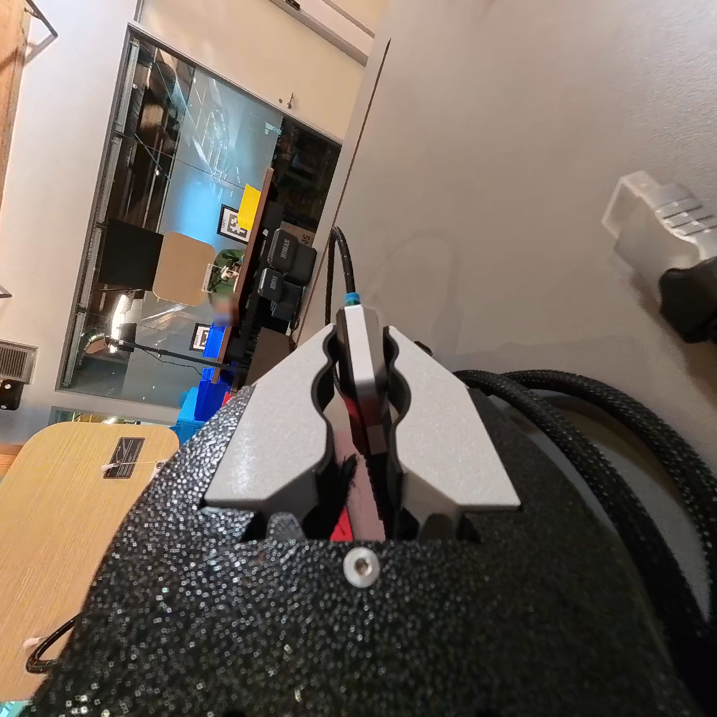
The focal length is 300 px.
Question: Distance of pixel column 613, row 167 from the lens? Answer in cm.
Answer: I'd say 11.2 centimetres.

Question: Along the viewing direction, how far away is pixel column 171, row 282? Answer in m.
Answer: Pixel column 171, row 282 sits about 1.541 metres away.

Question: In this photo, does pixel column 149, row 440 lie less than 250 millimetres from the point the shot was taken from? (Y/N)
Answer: N

